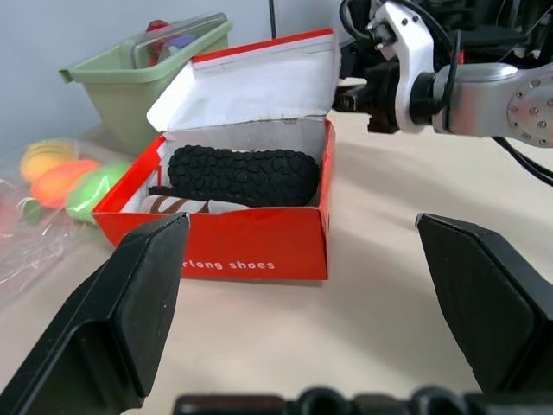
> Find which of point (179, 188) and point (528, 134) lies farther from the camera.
point (179, 188)
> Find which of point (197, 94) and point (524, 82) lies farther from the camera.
point (197, 94)
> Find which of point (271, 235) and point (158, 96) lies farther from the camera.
point (158, 96)
